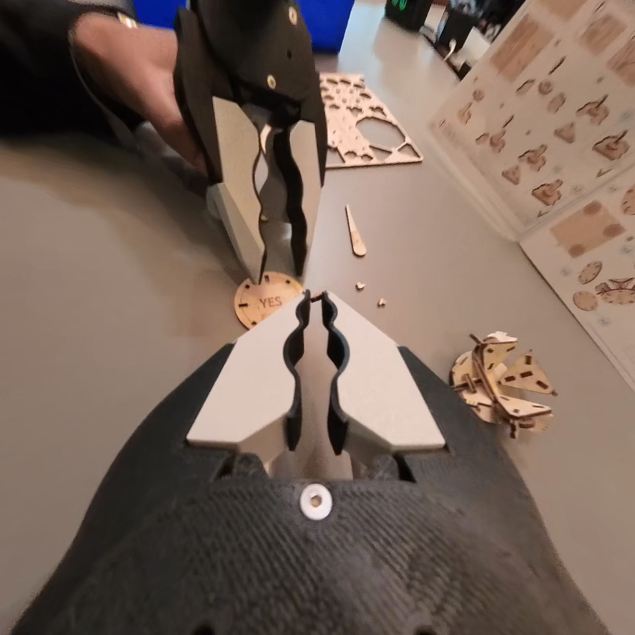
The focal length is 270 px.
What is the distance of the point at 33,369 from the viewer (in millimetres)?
151

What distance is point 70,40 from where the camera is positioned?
175 millimetres

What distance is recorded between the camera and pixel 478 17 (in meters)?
0.463

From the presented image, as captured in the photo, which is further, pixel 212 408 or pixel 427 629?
pixel 212 408

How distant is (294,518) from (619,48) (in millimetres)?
379

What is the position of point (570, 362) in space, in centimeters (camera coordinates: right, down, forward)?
(21.5, 3.8, 22.7)

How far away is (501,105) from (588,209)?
0.134 metres

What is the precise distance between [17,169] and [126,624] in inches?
12.20

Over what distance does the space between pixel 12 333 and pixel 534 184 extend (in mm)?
431

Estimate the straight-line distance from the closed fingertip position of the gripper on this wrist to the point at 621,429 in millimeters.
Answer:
263

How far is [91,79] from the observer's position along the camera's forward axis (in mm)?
189

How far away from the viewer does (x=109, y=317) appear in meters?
0.171

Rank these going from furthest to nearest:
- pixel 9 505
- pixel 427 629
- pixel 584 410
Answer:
pixel 584 410
pixel 9 505
pixel 427 629

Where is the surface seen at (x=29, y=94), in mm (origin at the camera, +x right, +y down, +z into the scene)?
(-215, -167, 199)

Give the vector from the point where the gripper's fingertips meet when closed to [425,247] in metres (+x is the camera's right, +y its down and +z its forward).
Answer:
(0.104, -0.053, 0.103)

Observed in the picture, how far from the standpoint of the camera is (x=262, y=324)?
0.347ft

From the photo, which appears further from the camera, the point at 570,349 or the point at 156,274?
the point at 570,349

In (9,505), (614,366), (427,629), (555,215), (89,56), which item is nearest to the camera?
(427,629)

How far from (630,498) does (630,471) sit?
20 mm

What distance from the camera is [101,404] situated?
0.149 metres

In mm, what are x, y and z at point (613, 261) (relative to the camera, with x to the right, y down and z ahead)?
(255, -49, 229)

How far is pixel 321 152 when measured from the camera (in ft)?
0.622

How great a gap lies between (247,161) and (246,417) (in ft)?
0.481

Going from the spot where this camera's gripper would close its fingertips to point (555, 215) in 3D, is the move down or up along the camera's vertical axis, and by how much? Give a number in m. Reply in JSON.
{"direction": "up", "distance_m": 0.084}

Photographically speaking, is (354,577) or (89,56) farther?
(89,56)

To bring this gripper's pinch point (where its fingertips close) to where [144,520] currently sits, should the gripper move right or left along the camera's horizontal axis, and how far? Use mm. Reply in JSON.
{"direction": "left", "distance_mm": 33}

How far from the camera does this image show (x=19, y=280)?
17.0 centimetres
